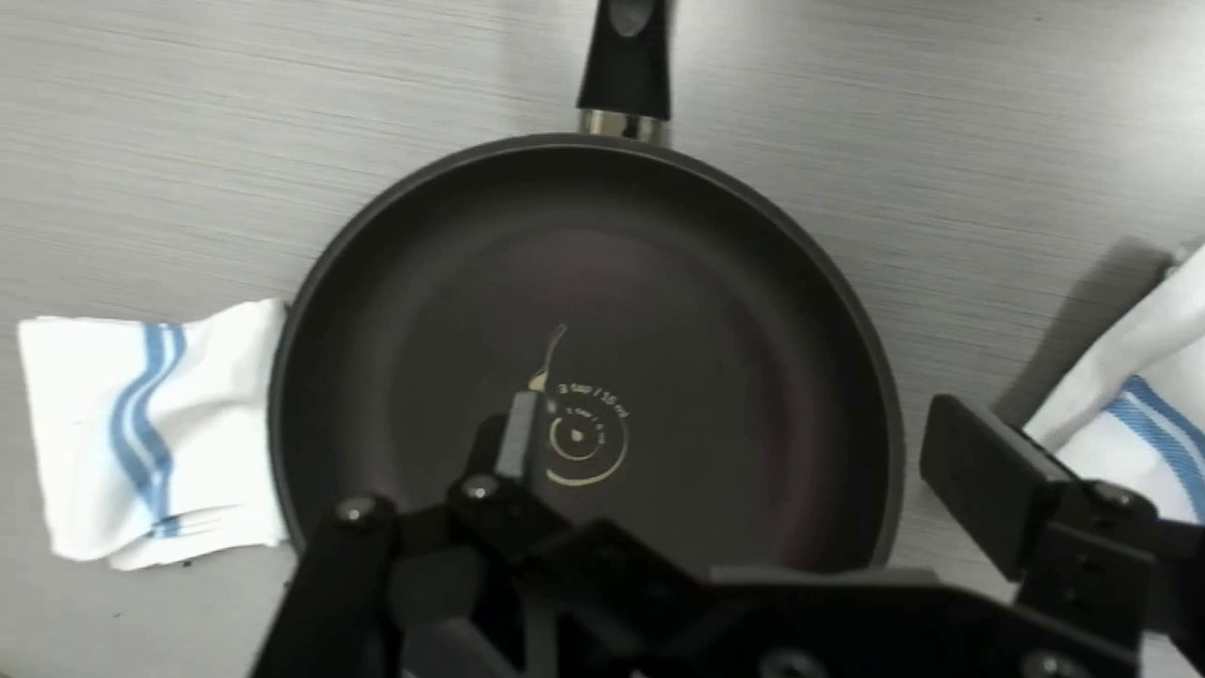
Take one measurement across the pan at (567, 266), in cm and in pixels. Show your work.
Physical size ≈ 26.6 cm
Opposite edges: (316, 263), (855, 297)
Apparent size = √((855 − 316)² + (297 − 263)²) = 540 px
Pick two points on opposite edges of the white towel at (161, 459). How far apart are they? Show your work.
Physical size ≈ 15.4 cm
Opposite edges: (151, 323), (169, 562)
Apparent size = √((169 − 151)² + (562 − 323)²) = 240 px
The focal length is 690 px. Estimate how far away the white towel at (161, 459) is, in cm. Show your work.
Depth = focal length × physical size / apparent size = 690 × 15.4 / 240 = 44.3 cm
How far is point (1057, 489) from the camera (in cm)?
12.2
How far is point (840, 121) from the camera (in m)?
0.356
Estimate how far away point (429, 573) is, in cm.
10.9
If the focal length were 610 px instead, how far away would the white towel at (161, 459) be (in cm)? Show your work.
Depth = focal length × physical size / apparent size = 610 × 15.4 / 240 = 39.1 cm
